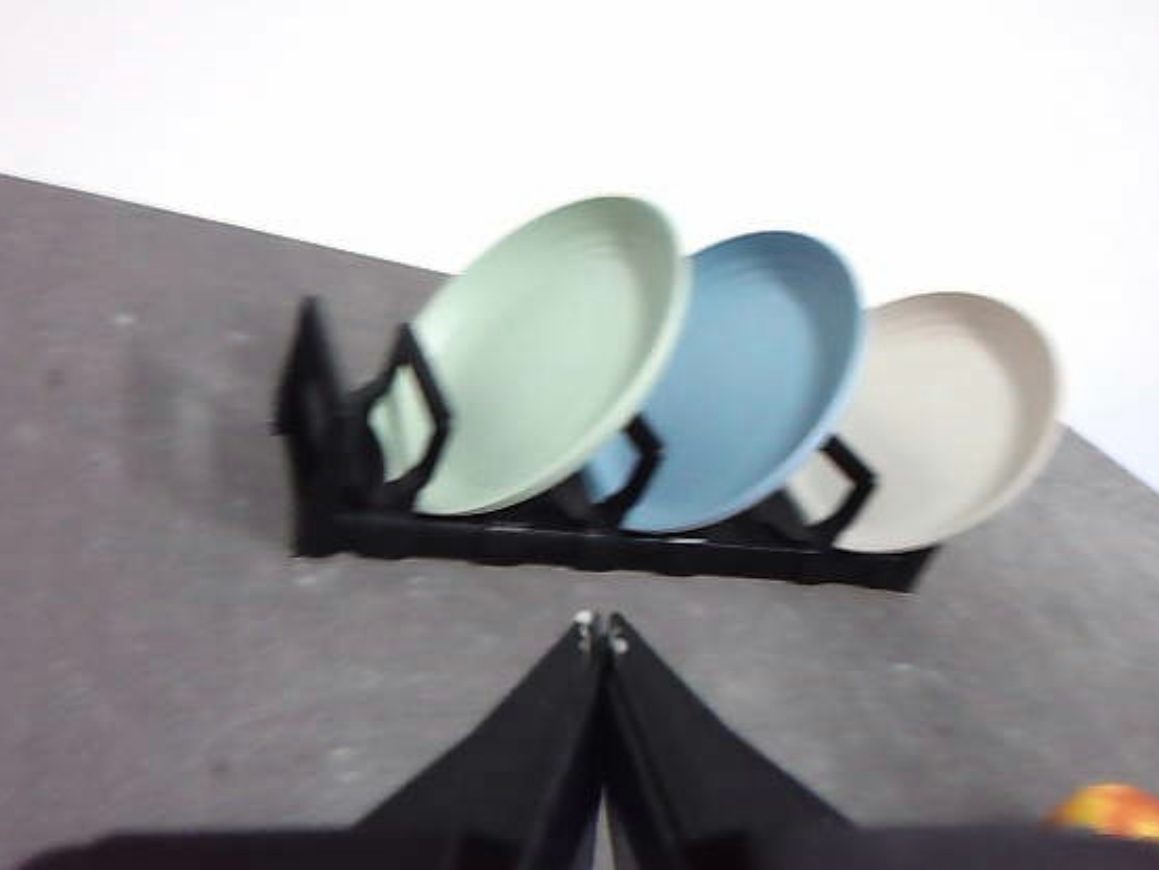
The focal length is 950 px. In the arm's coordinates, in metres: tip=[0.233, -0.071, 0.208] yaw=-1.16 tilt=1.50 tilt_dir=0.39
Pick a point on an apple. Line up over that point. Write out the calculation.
Apple: at (1141, 818)
Spot straight below the gripper: below the picture
Offset right in the picture ≈ 0.282 m
Offset up in the picture ≈ 0.182 m
Picture right, in the arm's axes = (cos(yaw), sin(yaw)) = (cos(-1.16), sin(-1.16)) = (0.399, -0.917)
Picture up, in the arm's axes = (-sin(yaw), cos(yaw)) = (0.917, 0.399)
Move = offset right * picture right + offset up * picture up = 0.282 * (0.399, -0.917) + 0.182 * (0.917, 0.399) = (0.279, -0.186) m
New position = tip + move = (0.233, -0.071) + (0.279, -0.186) = (0.512, -0.257) m
Distance to move = sqrt(0.279^2 + (-0.186)^2) = 0.335 m
Already lined up (within 0.02 m)? 0.335 >= 0.02, so no
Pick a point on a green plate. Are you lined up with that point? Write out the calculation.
Green plate: at (545, 351)
Spot straight below the gripper: below the picture
Offset right in the picture ≈ 0.001 m
Offset up in the picture ≈ 0.381 m
Picture right, in the arm's axes = (cos(yaw), sin(yaw)) = (cos(-1.16), sin(-1.16)) = (0.399, -0.917)
Picture up, in the arm's axes = (-sin(yaw), cos(yaw)) = (0.917, 0.399)
Move = offset right * picture right + offset up * picture up = 0.001 * (0.399, -0.917) + 0.381 * (0.917, 0.399) = (0.350, 0.151) m
New position = tip + move = (0.233, -0.071) + (0.350, 0.151) = (0.583, 0.080) m
Distance to move = sqrt(0.350^2 + 0.151^2) = 0.381 m
Lined up (within 0.02 m)? 0.381 >= 0.02, so no
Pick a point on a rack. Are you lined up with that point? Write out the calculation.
Rack: at (585, 539)
Spot straight below the gripper: below the picture
Offset right in the picture ≈ 0.053 m
Offset up in the picture ≈ 0.329 m
Picture right, in the arm's axes = (cos(yaw), sin(yaw)) = (cos(-1.16), sin(-1.16)) = (0.399, -0.917)
Picture up, in the arm's axes = (-sin(yaw), cos(yaw)) = (0.917, 0.399)
Move = offset right * picture right + offset up * picture up = 0.053 * (0.399, -0.917) + 0.329 * (0.917, 0.399) = (0.323, 0.083) m
New position = tip + move = (0.233, -0.071) + (0.323, 0.083) = (0.556, 0.012) m
Distance to move = sqrt(0.323^2 + 0.083^2) = 0.333 m
Lined up (within 0.02 m)? 0.333 >= 0.02, so no
